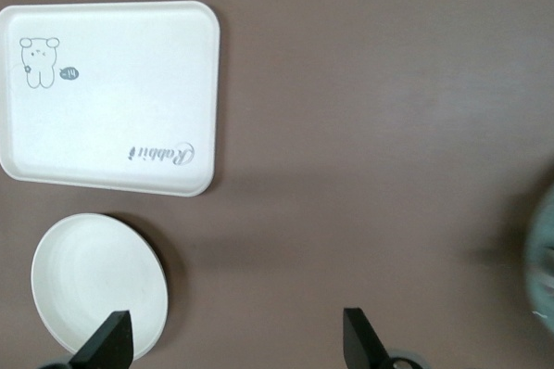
How far would my fingertips travel in a straight line to get to the plate at (x=95, y=267) in centimetres? A rough figure will do. Say it as you would aloud. Answer: thirty-six centimetres
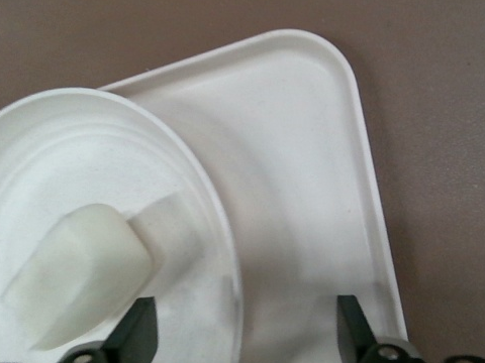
How far would my fingertips travel in a straight line to get to the tray at (x=264, y=106) in centimetres? A rough figure will do. Say it as you would aloud. Answer: nine centimetres
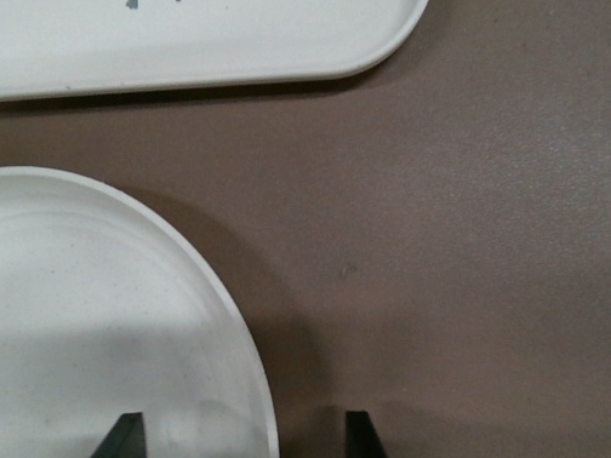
How far would my fingertips travel in a straight line to get to the plate at (x=50, y=311) in centimetres? A rough figure will do. Say it as you would aloud. Answer: nine centimetres
